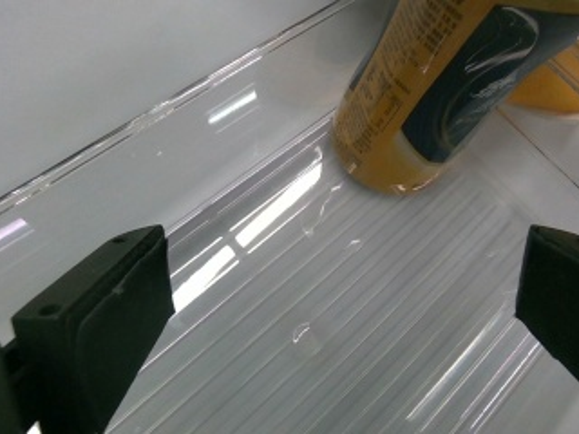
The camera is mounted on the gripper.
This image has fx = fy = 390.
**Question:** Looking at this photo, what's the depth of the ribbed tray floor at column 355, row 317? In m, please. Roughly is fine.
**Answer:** In camera coordinates, the ribbed tray floor at column 355, row 317 has a depth of 0.17 metres.

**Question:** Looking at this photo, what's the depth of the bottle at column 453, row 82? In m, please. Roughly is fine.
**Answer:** In camera coordinates, the bottle at column 453, row 82 has a depth of 0.12 metres.

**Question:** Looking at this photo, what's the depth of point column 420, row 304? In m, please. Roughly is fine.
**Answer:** In camera coordinates, point column 420, row 304 has a depth of 0.17 metres.

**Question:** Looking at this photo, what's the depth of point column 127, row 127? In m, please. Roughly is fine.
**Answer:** In camera coordinates, point column 127, row 127 has a depth of 0.19 metres.

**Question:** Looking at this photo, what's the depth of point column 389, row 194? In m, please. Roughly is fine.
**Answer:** In camera coordinates, point column 389, row 194 has a depth of 0.19 metres.

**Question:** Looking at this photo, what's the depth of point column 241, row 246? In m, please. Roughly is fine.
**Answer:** In camera coordinates, point column 241, row 246 has a depth of 0.17 metres.

